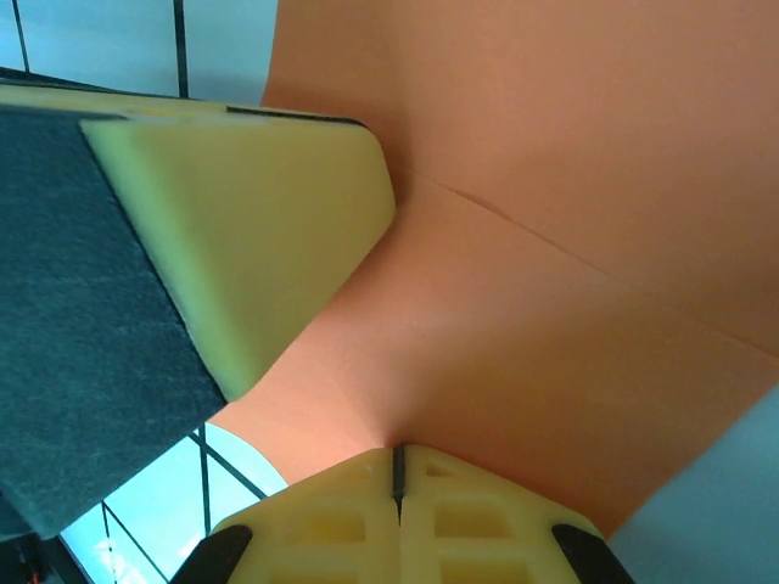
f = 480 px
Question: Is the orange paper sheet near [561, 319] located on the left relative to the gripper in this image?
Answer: No.

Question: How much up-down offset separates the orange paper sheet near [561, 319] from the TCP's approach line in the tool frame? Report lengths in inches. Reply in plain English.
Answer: Offset is 1.5 inches up.

